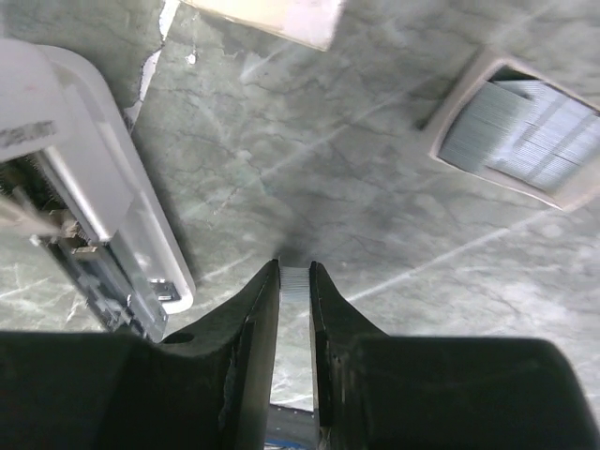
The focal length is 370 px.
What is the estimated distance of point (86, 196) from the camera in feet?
0.297

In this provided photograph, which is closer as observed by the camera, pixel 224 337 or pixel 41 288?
pixel 224 337

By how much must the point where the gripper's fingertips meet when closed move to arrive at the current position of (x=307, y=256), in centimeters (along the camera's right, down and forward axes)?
(0.6, -0.5, 0.1)

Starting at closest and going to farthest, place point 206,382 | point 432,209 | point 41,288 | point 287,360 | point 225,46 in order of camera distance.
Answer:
point 206,382, point 225,46, point 432,209, point 41,288, point 287,360

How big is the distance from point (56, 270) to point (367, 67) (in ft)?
0.474

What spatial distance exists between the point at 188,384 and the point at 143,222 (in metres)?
0.084

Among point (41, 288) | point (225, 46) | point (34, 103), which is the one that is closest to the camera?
point (34, 103)

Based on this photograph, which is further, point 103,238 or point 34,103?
point 103,238

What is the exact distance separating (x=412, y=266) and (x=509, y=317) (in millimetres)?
74

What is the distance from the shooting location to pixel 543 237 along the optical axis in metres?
0.149

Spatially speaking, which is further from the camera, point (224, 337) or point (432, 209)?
point (432, 209)

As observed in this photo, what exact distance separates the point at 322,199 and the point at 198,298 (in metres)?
0.080

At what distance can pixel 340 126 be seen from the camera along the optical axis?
0.111 meters

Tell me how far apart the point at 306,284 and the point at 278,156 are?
65mm

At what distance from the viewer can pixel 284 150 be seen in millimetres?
116

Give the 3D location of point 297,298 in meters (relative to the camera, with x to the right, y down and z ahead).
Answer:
(-0.004, 0.034, 0.165)

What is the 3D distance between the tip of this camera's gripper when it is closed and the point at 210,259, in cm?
3.4

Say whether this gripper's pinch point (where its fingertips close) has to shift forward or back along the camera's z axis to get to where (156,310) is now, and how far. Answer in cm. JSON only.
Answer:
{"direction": "back", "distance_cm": 1.8}

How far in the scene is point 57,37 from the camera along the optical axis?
0.091 metres

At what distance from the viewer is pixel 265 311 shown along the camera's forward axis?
0.096m

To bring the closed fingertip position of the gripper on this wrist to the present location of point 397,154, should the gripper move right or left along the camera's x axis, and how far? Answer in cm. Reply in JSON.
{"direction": "right", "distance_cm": 3.4}

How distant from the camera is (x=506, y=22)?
92mm

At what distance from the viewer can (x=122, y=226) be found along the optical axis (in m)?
0.111

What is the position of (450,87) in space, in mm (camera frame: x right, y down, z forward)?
(40, -38, 103)

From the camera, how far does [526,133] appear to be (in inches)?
4.22

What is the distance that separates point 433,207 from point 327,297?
5.8 cm

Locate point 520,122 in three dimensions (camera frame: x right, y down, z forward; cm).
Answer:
(5.6, -2.6, 9.6)
